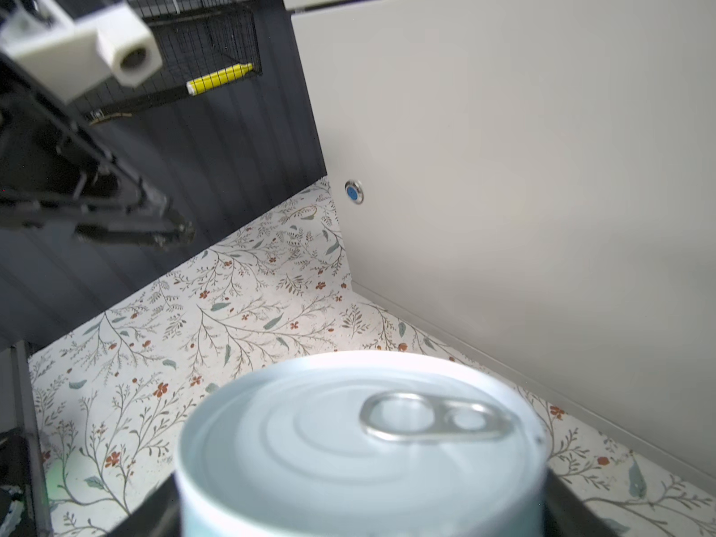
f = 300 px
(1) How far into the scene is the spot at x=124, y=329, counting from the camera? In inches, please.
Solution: ~19.7 inches
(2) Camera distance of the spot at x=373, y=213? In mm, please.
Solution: ~336 millimeters
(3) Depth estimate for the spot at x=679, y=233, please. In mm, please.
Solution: ~163 millimeters
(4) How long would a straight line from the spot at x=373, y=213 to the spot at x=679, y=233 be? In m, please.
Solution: ~0.241 meters
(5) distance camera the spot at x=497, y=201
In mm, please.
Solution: ~226 millimeters
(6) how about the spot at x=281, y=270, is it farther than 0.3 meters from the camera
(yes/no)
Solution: Yes
